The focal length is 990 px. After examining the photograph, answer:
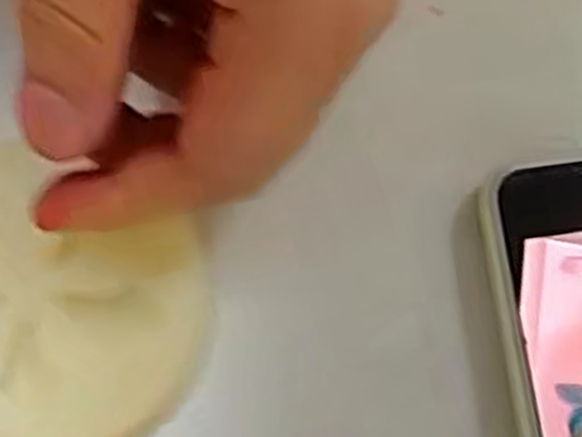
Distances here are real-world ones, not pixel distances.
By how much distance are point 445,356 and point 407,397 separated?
1.5 cm

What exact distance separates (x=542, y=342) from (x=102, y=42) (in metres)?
0.127

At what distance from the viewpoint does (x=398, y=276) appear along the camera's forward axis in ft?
0.864

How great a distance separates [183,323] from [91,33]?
7.9 centimetres

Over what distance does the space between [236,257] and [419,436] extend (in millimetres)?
68

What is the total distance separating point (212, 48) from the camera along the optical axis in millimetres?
207

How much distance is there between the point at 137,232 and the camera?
0.841ft

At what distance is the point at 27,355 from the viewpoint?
0.250 m

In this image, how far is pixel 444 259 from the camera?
26.3 cm

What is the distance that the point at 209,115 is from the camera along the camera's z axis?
21.2 centimetres

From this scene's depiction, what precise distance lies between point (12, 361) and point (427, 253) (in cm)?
11.1

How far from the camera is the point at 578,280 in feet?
0.822

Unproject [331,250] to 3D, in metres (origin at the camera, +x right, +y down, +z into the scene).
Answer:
(0.011, 0.009, 0.268)

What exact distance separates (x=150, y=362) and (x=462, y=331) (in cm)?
8.1

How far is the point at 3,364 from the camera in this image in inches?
9.82

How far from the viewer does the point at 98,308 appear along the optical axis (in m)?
0.252

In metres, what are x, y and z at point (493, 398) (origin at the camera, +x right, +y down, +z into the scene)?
(0.053, 0.047, 0.250)

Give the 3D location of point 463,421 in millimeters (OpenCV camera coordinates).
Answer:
(45, 53, 249)
